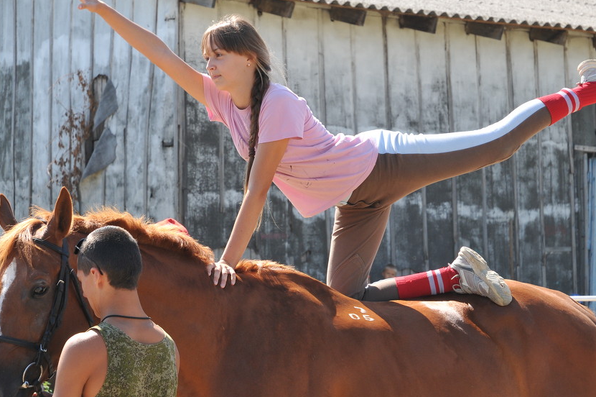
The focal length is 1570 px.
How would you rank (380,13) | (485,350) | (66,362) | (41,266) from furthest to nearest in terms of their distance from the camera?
(380,13) → (485,350) → (41,266) → (66,362)

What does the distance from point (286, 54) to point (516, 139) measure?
13981mm

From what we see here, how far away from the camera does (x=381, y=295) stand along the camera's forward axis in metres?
7.72

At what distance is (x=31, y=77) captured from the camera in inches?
899

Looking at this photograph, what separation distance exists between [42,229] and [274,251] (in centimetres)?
1526

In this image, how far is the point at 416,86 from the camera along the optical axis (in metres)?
22.9

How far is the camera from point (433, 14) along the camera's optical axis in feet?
70.0

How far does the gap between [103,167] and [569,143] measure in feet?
25.4

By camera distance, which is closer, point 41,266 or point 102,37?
point 41,266

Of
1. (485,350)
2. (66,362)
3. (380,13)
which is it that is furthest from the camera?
(380,13)

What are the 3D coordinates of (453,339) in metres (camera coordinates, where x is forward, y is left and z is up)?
(7.01, -0.69, -0.62)

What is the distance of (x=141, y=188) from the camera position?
67.1ft

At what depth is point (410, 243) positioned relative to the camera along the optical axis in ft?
73.8

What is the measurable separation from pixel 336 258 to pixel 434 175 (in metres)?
0.65

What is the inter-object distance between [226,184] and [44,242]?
14811 mm

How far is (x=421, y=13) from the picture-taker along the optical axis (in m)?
21.2

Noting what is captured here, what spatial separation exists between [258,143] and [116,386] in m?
2.11

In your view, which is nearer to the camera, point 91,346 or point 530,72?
point 91,346

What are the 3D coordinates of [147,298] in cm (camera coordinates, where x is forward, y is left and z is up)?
(591, 57, -38)

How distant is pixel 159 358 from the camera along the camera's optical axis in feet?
15.8

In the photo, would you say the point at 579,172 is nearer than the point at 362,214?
No

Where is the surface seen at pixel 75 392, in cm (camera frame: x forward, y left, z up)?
(442, 62, -54)

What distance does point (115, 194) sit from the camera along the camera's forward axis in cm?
2091
